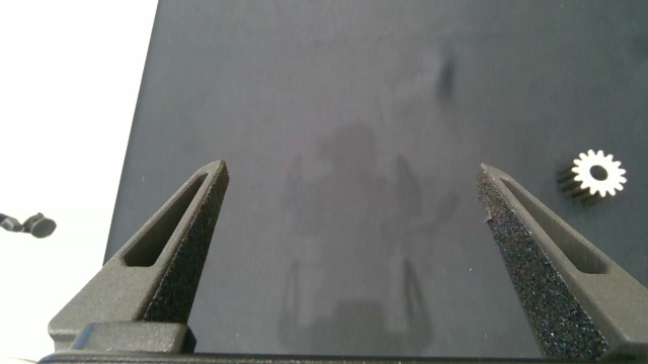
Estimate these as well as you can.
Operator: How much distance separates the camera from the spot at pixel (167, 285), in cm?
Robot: Estimated at 7.6cm.
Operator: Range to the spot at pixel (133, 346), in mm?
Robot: I'd estimate 59mm.
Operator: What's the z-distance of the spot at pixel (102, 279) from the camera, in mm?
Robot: Looks like 72mm.
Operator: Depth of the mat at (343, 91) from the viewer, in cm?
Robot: The mat at (343, 91) sits about 36.2cm away.
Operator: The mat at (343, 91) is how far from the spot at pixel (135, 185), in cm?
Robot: About 24.6cm apart.
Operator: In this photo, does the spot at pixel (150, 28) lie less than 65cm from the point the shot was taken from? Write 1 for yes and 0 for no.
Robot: 1
